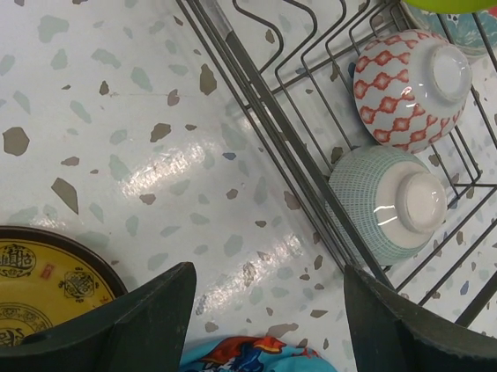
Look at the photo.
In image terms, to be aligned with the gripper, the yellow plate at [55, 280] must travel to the right.
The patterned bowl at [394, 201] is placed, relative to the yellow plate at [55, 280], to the right in this shot.
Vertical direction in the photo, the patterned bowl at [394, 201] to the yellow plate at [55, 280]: down.
